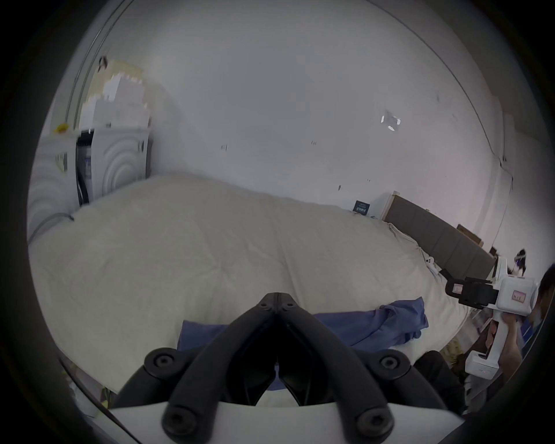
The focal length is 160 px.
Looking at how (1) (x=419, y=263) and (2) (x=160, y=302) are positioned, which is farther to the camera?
(1) (x=419, y=263)

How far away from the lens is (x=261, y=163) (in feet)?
3.86

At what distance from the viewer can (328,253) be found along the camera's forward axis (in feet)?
2.01

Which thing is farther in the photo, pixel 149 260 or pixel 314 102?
pixel 314 102

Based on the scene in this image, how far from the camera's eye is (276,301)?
9.2cm

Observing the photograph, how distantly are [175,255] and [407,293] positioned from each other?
0.82 meters

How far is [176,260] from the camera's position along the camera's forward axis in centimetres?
36.2

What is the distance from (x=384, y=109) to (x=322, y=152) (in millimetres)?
797

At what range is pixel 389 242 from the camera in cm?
91.4

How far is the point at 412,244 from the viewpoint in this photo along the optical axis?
37.46 inches

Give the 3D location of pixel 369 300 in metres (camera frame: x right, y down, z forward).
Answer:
(0.283, 0.240, 0.421)

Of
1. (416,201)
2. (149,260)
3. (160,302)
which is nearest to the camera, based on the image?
(160,302)

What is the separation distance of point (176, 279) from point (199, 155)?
1.07 meters

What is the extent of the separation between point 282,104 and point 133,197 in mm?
1110

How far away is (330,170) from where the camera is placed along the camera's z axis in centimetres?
126.1

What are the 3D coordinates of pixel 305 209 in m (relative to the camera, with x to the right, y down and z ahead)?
(0.174, -0.082, 1.035)

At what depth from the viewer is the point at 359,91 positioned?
975 millimetres

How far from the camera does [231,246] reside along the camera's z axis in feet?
1.59

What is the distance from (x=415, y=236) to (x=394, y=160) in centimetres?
76.7

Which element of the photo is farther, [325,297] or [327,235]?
[327,235]

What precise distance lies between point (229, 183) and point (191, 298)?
1.04 m

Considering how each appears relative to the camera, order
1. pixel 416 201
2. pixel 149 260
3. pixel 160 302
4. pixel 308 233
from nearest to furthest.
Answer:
pixel 160 302 → pixel 149 260 → pixel 308 233 → pixel 416 201

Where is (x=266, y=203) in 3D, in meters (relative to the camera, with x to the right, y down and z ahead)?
(-0.065, -0.107, 0.929)
